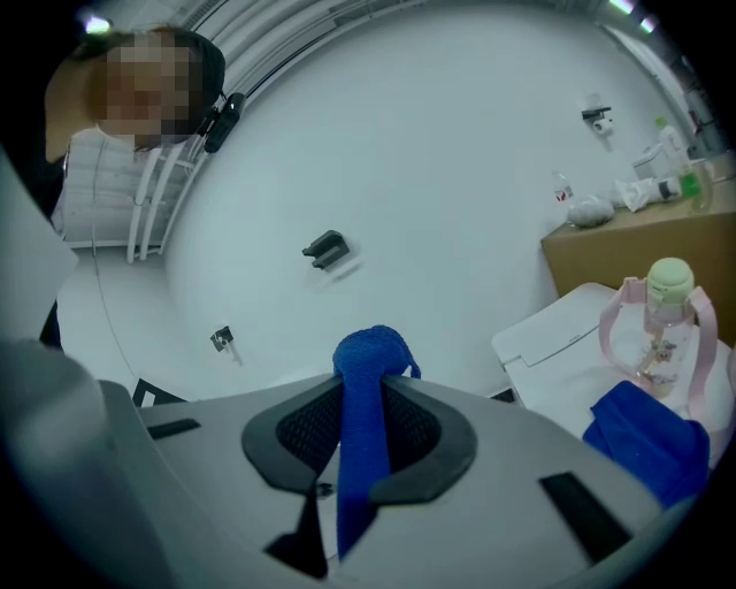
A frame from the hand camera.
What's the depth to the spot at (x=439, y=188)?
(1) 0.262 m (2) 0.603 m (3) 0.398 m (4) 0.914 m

(2)

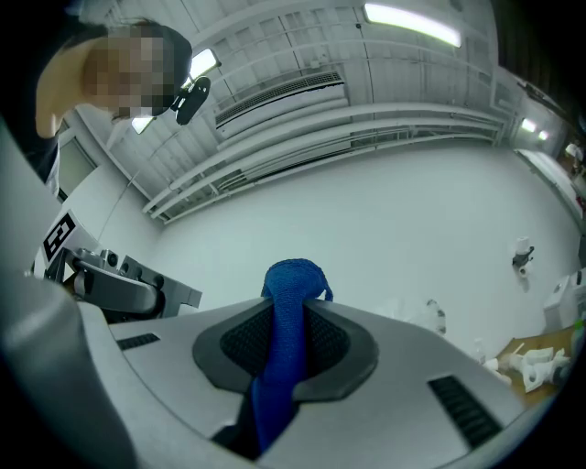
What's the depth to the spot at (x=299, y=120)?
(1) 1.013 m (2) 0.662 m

(1)

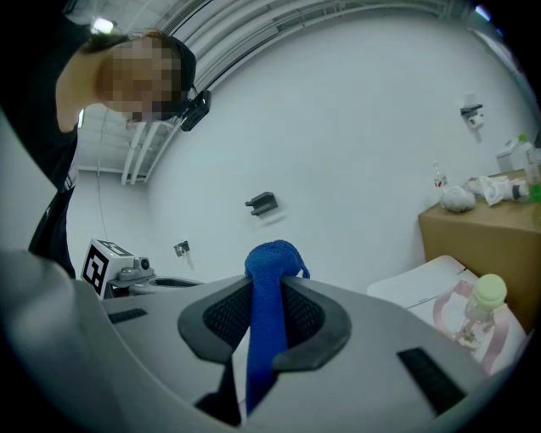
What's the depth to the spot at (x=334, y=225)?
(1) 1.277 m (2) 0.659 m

(2)

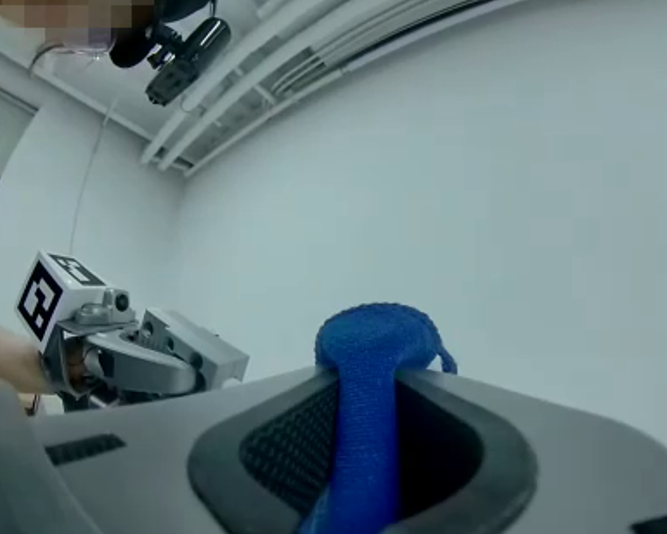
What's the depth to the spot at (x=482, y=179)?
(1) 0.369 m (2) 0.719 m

(2)

